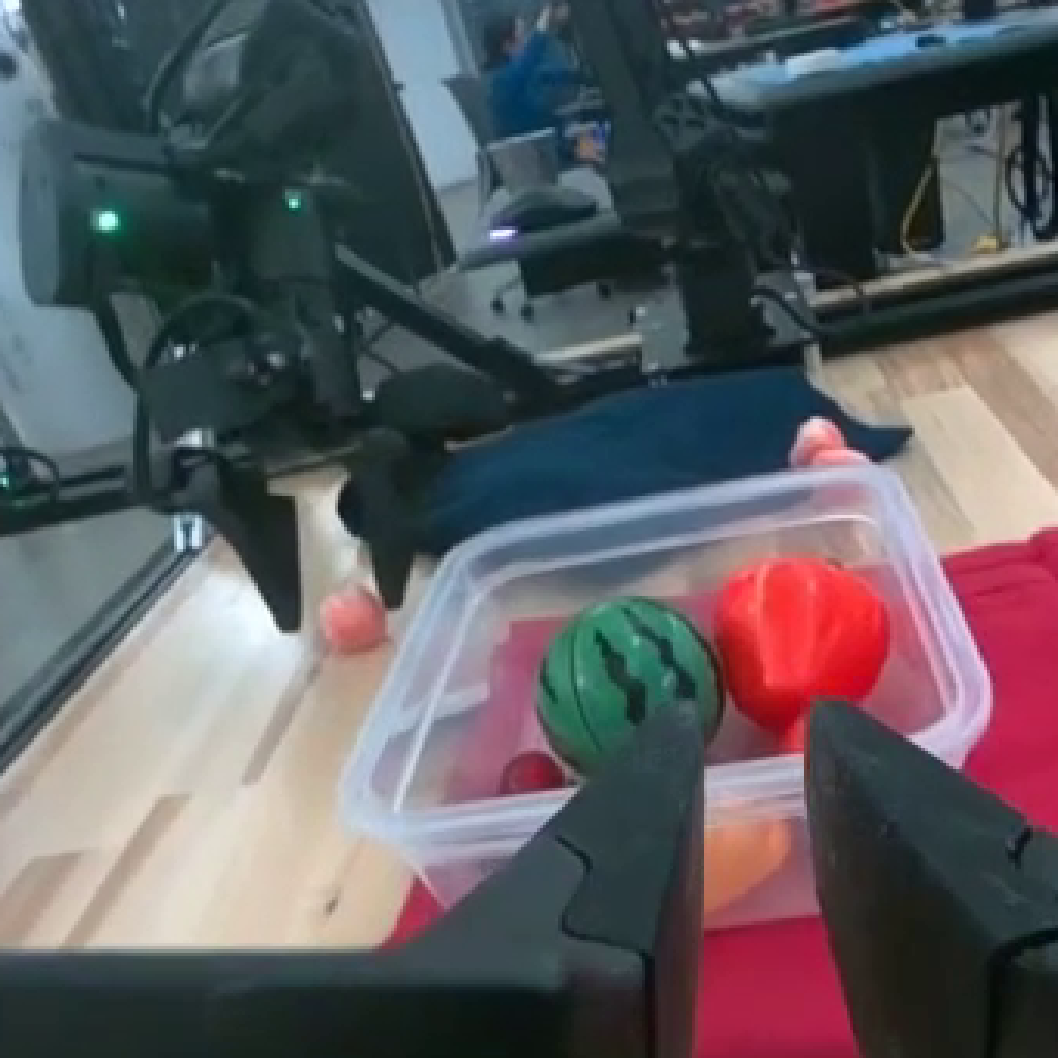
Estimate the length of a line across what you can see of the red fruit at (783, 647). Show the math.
Actual span ≈ 5.9 cm
Edge pixels: (729, 687), (872, 583)
Span in the image = √((872 - 729)² + (687 - 583)²) = 177 px
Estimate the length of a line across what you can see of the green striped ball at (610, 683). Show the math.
Actual span ≈ 5.8 cm
Edge pixels: (537, 710), (708, 647)
Span in the image = √((708 - 537)² + (710 - 647)²) = 182 px
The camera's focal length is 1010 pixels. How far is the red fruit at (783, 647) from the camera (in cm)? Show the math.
Depth = focal length · actual span / span in the image = 1010 · 5.9 / 177 = 33.7 cm
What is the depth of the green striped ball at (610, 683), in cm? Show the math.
Depth = focal length · actual span / span in the image = 1010 · 5.8 / 182 = 32.2 cm
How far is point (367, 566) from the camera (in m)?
0.564
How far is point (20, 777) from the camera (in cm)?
44.6
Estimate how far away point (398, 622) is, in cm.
49.7
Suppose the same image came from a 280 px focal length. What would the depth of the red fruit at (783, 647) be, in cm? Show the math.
Depth = focal length · actual span / span in the image = 280 · 5.9 / 177 = 9.3 cm
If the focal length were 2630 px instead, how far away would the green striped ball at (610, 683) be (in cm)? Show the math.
Depth = focal length · actual span / span in the image = 2630 · 5.8 / 182 = 83.8 cm
